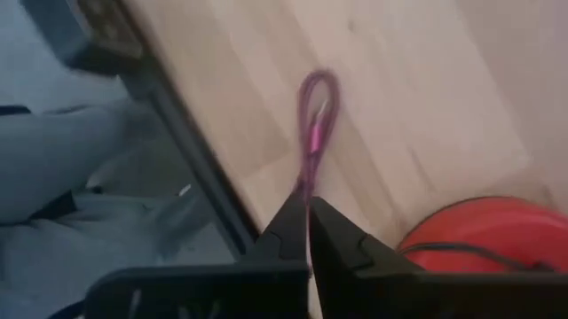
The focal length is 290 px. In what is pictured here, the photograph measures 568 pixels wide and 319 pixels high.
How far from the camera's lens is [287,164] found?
21.0cm

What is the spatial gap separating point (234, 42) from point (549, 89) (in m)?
0.215

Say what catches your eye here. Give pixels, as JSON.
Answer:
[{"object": "thin maroon cord", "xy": [312, 125]}]

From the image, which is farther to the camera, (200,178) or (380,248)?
(200,178)

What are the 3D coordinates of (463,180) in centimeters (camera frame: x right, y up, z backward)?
(12.6, -1.6, -19.9)

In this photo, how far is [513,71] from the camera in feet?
0.619

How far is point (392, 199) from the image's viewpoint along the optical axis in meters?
0.206

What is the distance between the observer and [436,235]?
0.188 meters

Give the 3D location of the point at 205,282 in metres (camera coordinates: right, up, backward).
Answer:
(-0.009, -0.015, -0.034)

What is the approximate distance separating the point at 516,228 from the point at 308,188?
0.133 metres

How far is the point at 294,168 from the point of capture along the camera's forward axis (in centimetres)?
21.0

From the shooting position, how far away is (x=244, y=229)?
0.708 feet

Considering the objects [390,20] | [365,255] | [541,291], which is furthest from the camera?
[390,20]

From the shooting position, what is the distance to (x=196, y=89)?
0.210 meters

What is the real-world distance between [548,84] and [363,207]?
0.479 ft

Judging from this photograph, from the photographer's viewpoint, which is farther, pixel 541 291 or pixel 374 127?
pixel 374 127

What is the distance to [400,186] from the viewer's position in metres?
0.204

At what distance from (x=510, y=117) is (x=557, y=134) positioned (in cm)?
3.2
